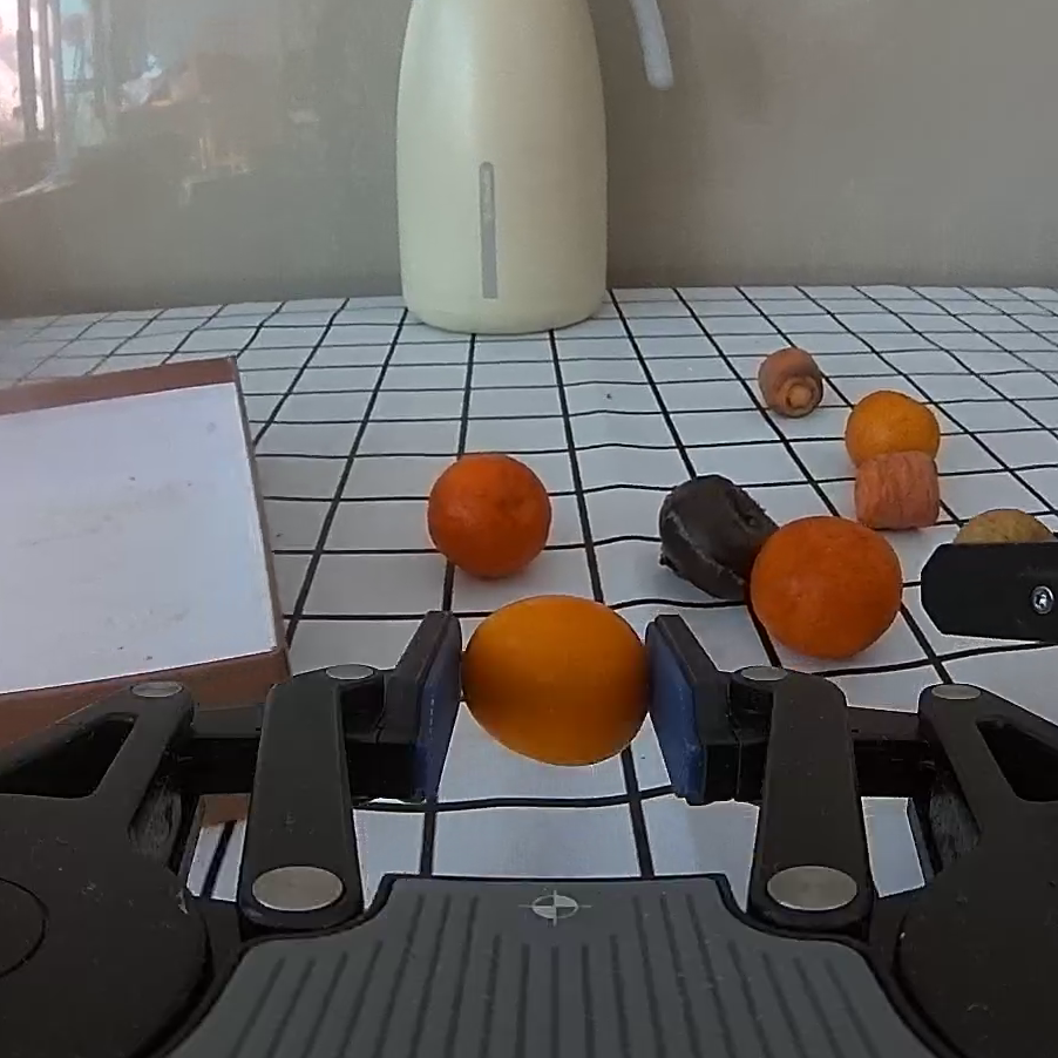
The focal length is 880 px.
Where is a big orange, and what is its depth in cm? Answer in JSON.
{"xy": [553, 670], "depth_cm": 13.4}
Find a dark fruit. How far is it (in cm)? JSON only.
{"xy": [716, 527], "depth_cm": 25.9}
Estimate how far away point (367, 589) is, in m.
0.277
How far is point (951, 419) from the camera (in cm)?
40.2
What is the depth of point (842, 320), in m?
0.553
